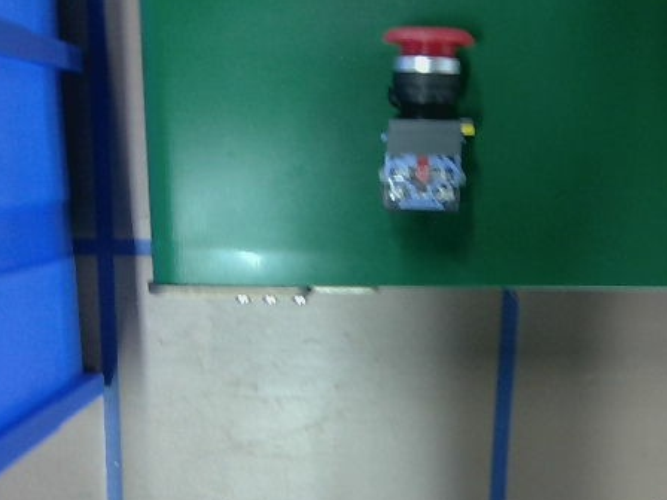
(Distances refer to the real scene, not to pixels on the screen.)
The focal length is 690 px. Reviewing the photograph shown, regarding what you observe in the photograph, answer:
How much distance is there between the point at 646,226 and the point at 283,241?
0.174 meters

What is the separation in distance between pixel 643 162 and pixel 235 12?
0.201 metres

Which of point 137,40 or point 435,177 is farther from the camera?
point 137,40

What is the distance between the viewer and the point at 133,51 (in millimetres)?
404

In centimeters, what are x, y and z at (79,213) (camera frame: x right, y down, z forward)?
(-14.8, -2.1, 42.1)

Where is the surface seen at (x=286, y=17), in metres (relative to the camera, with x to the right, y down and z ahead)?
(-0.021, -0.107, 0.323)

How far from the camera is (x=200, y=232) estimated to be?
0.341 meters

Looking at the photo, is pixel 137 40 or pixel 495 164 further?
pixel 137 40

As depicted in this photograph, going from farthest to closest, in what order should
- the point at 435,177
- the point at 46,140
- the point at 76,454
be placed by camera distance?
the point at 76,454
the point at 46,140
the point at 435,177

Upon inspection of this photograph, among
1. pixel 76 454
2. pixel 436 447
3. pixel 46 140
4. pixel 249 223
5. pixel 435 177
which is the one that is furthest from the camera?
pixel 76 454

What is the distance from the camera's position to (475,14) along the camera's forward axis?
31.3cm

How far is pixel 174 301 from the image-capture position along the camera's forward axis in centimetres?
42.2

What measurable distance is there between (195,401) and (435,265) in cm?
18.7

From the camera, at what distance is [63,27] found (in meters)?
0.407

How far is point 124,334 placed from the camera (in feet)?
1.407

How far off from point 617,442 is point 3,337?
0.344m

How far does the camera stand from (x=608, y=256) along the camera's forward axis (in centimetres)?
32.1

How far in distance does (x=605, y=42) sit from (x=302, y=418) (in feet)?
0.886

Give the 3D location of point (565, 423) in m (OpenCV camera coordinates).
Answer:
(0.140, 0.105, 0.406)

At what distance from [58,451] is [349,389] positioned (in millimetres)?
188

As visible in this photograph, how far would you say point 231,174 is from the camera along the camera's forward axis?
33.6 cm

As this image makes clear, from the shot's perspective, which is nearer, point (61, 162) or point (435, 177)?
point (435, 177)

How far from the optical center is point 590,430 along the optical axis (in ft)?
1.327
